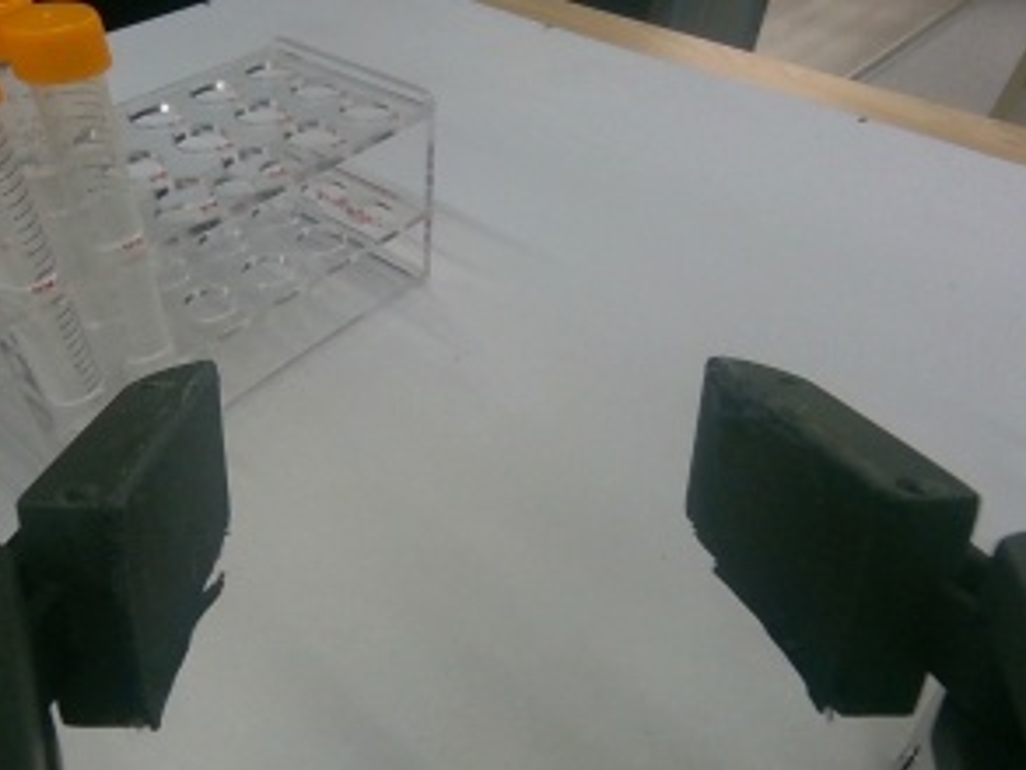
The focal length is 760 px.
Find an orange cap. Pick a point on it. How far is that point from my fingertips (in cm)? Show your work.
Where the fingertips would meet: at (465, 464), depth ~ 11.2 cm
Orange cap: at (47, 61), depth ~ 15.8 cm
Forward = object depth - fingertip depth = 15.8 - 11.2 = 4.6 cm
Right of the fingertips ~ -8.4 cm
Down from the fingertips ~ -8.2 cm
Distance = sqrt(forward**2 + right**2 + down**2) = sqrt(4.6**2 + (-8.4)**2 + (-8.2)**2) = 12.6 cm
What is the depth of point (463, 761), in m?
0.17
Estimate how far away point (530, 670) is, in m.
0.19
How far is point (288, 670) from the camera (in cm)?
18.6
